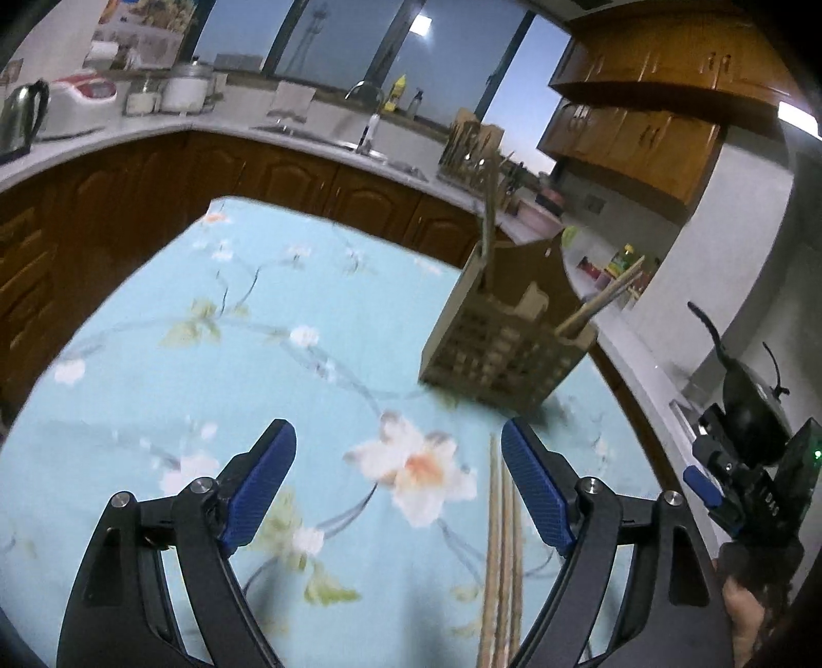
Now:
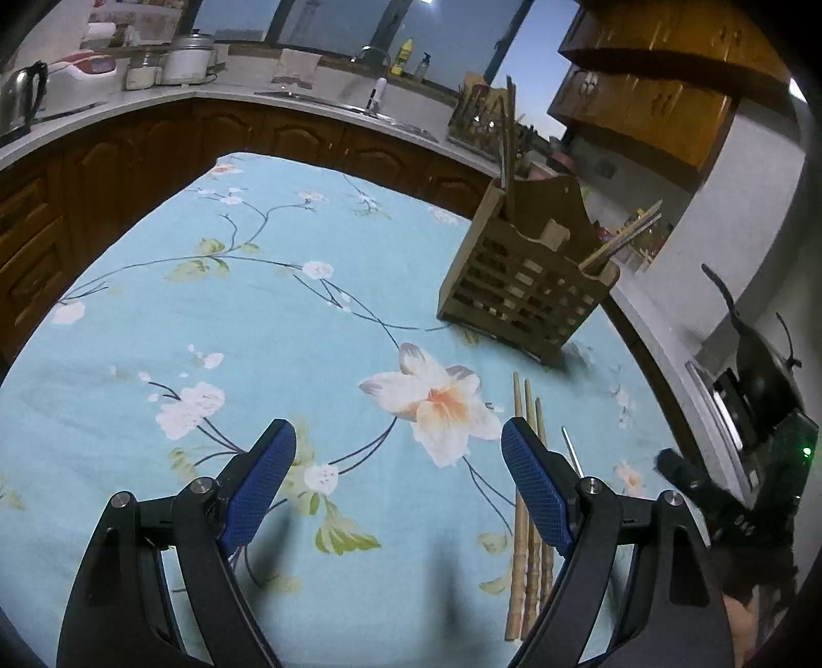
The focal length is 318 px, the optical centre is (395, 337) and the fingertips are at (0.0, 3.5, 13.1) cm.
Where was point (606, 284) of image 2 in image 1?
[583, 348]
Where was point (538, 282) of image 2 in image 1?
[515, 348]
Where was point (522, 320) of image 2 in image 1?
[501, 382]
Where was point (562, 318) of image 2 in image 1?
[541, 379]
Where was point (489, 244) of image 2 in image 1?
[469, 315]
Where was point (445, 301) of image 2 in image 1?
[426, 367]
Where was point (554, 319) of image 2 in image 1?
[532, 381]
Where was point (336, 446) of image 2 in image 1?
[322, 512]
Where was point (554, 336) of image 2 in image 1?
[532, 395]
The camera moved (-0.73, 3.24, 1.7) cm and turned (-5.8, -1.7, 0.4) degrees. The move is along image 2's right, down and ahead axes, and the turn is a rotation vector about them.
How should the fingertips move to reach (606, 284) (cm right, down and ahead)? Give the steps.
In image 1: (583, 348)
Lens distortion: too large to triangulate
Estimated depth: about 25.9 cm
Right of the camera: about 20.8 cm
Down from the camera: about -5.2 cm
From the fingertips = (right, down, depth) - fingertips = (20.8, -5.2, 25.9) - (0.0, 3.5, 13.1) = (20.8, -8.7, 12.8) cm
If I closed now, would that point be between the fingertips? no
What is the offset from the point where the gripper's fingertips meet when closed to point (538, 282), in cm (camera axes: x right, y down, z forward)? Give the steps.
In image 1: (515, 348)
Lens distortion: too large to triangulate
Estimated depth: about 27.4 cm
Right of the camera: about 13.4 cm
Down from the camera: about -5.2 cm
From the fingertips = (right, down, depth) - fingertips = (13.4, -5.2, 27.4) - (0.0, 3.5, 13.1) = (13.4, -8.7, 14.3) cm
If I closed now, would that point be between the fingertips? no
